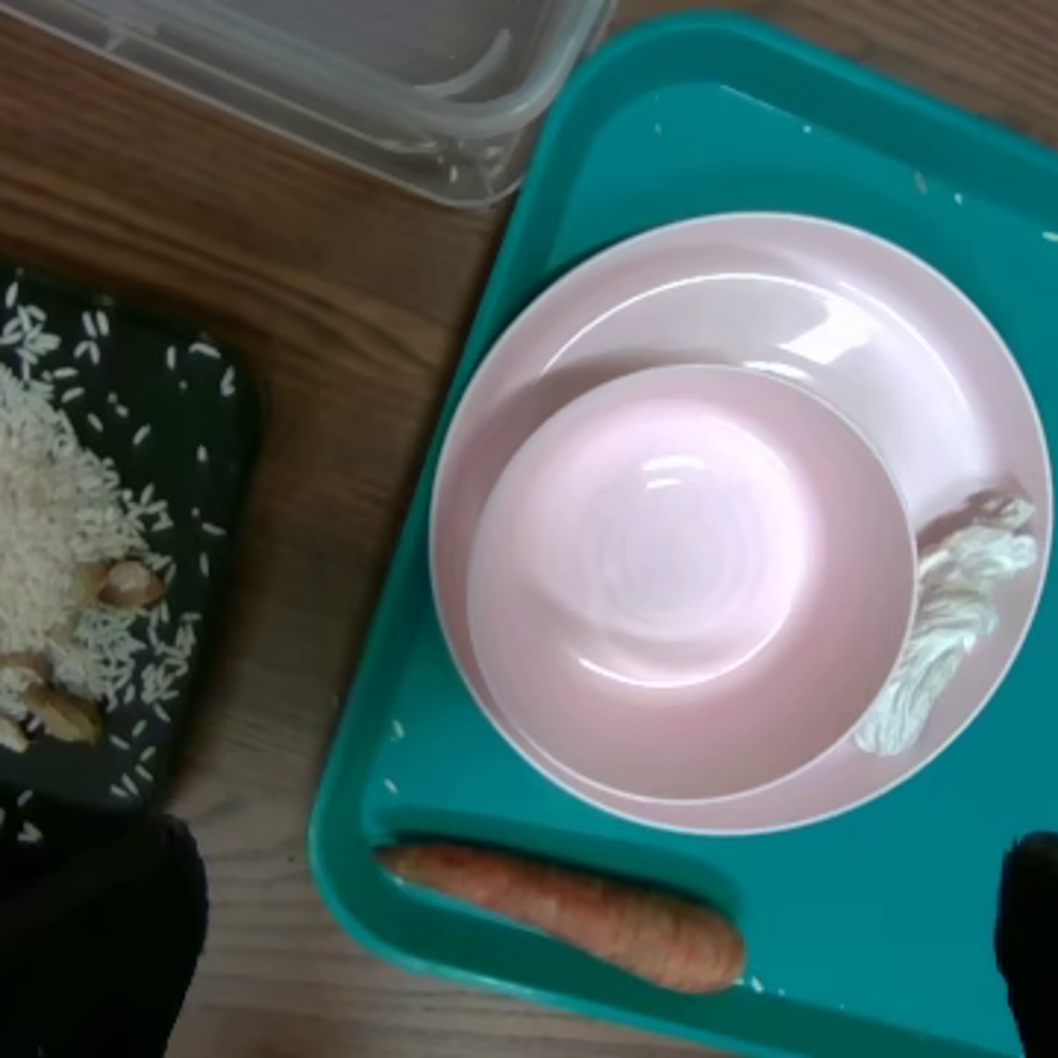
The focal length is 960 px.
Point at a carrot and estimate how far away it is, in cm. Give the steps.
Location: (656, 936)
Edges: (386, 847), (742, 966)
Apparent span = sqrt((742 - 386)^2 + (966 - 847)^2) = 375 px
Actual span ≈ 12.1 cm
Depth = focal length * actual span / apparent span = 960 * 12.1 / 375 = 31.0 cm
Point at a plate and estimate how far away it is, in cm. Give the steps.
Location: (783, 295)
Edges: (433, 524), (1050, 524)
Apparent span = 1050 - 433 = 617 px
Actual span ≈ 18.5 cm
Depth = focal length * actual span / apparent span = 960 * 18.5 / 617 = 28.8 cm
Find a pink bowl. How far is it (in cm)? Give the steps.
Location: (692, 601)
Edges: (591, 781), (790, 384)
Apparent span = sqrt((790 - 591)^2 + (781 - 384)^2) = 444 px
Actual span ≈ 12.9 cm
Depth = focal length * actual span / apparent span = 960 * 12.9 / 444 = 27.9 cm
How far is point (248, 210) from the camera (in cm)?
26.8
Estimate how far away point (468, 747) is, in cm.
30.5
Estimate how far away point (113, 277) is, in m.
0.268
